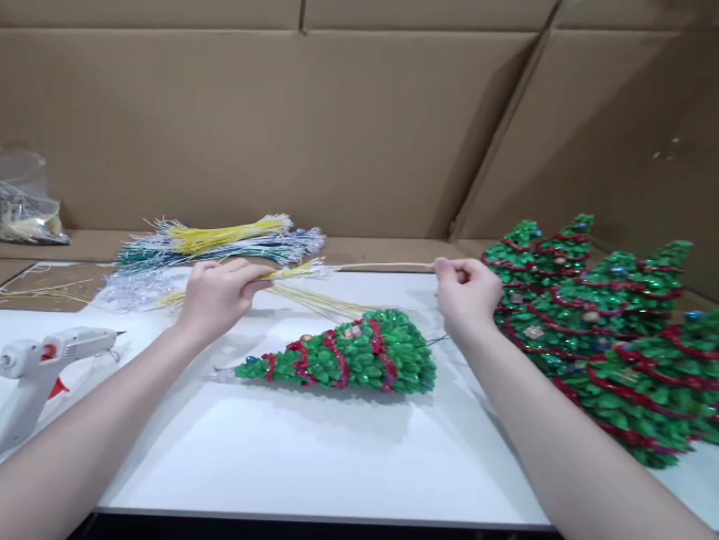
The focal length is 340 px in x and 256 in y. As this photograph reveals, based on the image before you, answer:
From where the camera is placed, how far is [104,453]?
19.8cm

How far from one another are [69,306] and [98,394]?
0.250 m

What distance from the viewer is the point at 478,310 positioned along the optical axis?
380 millimetres

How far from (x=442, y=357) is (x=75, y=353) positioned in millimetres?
379

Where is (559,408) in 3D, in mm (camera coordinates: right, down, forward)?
(137, 132, 308)

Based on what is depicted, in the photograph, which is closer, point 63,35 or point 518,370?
point 518,370

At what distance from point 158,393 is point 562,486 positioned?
11.45 inches

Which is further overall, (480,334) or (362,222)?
(362,222)

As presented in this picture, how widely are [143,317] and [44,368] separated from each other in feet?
0.582

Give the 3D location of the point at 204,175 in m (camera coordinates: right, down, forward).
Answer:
(-0.278, -0.233, 0.583)

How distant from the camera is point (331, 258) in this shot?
0.636m

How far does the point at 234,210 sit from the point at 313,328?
374 mm

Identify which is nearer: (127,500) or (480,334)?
(127,500)

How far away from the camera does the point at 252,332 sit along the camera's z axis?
0.407m

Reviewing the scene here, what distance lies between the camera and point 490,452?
32.9cm

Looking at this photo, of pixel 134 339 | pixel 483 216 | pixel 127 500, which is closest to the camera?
pixel 127 500

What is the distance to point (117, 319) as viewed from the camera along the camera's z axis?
14.89 inches

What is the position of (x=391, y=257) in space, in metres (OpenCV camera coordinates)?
(0.053, -0.030, 0.672)

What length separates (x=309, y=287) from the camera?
524 millimetres

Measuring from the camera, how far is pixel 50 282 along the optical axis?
0.401m

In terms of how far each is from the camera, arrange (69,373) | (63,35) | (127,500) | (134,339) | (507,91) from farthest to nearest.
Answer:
(507,91), (63,35), (134,339), (69,373), (127,500)

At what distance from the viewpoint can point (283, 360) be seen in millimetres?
319

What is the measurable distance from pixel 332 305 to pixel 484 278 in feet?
0.609
